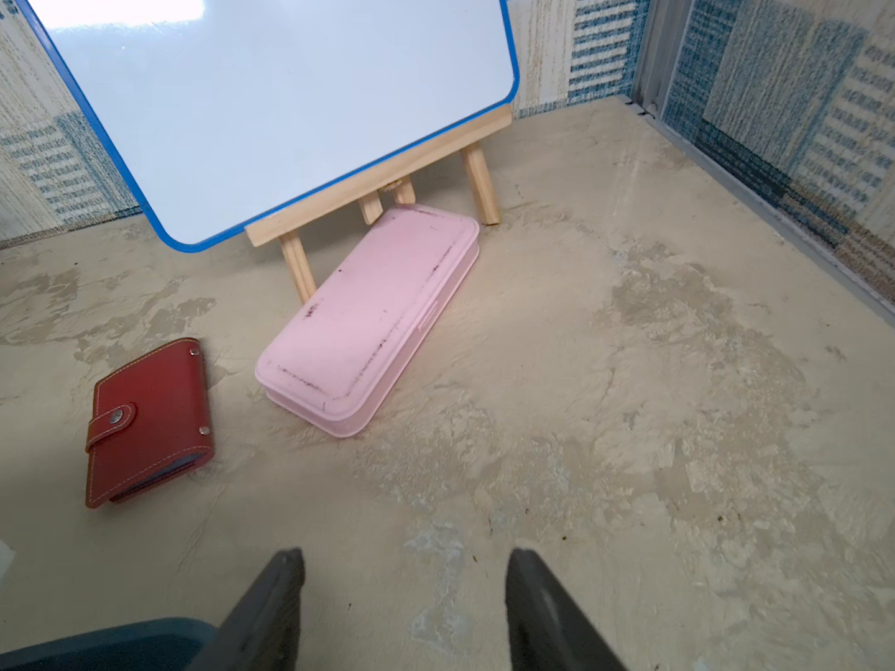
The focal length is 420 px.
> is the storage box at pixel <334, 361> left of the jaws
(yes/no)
yes
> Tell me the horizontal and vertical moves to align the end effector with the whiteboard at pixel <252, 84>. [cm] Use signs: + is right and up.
(-10.3, +10.4)
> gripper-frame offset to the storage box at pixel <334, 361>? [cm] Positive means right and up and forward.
(-4.9, -5.1, +18.3)
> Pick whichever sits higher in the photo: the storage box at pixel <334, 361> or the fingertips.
the storage box at pixel <334, 361>
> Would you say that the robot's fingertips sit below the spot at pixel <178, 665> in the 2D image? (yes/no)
no
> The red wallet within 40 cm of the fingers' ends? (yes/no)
yes
